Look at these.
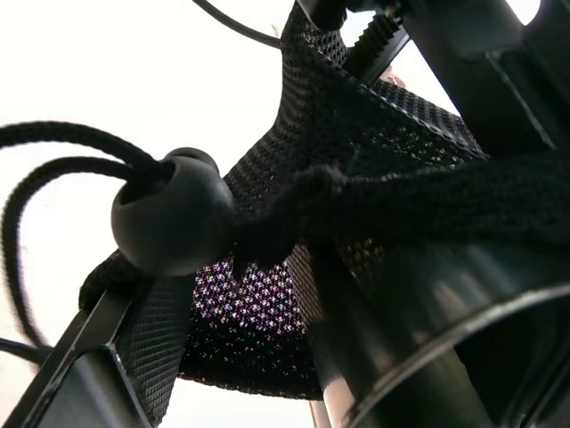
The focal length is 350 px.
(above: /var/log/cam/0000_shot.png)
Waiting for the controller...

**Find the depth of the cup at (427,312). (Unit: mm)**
48

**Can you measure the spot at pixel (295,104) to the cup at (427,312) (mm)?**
60

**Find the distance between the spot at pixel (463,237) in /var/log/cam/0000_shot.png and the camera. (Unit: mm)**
51

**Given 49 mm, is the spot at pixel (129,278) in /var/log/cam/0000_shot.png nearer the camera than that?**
No.

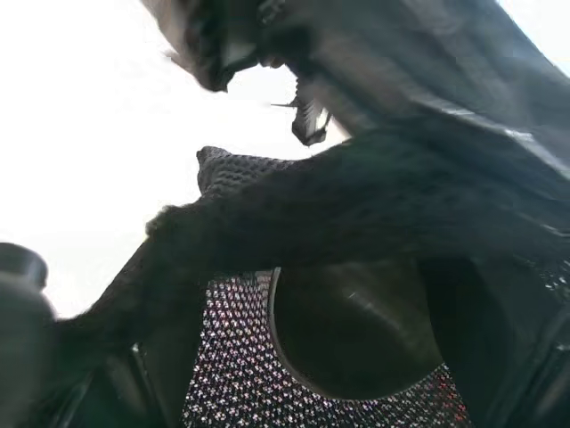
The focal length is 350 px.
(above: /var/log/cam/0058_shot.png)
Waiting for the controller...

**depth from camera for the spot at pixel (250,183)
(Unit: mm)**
61

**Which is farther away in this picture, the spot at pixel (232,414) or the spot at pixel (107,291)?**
spot at pixel (232,414)

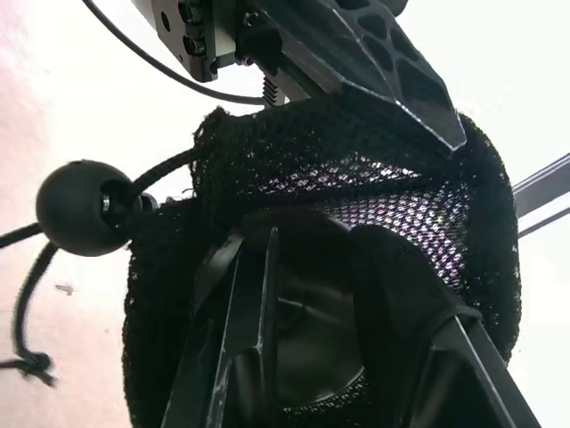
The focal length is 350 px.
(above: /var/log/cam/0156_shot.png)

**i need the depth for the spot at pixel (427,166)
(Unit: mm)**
93

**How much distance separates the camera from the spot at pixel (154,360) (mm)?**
85

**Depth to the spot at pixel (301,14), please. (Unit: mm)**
89

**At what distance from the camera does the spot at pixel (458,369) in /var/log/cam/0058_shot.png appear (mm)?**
71

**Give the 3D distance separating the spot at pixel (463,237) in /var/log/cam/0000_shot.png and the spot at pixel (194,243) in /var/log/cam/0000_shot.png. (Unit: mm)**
42

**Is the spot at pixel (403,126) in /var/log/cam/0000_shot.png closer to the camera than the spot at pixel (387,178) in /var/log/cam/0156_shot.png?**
Yes.

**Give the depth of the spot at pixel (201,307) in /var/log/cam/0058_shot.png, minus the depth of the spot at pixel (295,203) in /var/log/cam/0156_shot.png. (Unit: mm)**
-29

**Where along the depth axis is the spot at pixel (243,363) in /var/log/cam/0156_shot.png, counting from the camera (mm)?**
57

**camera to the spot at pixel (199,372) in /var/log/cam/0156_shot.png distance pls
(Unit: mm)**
56

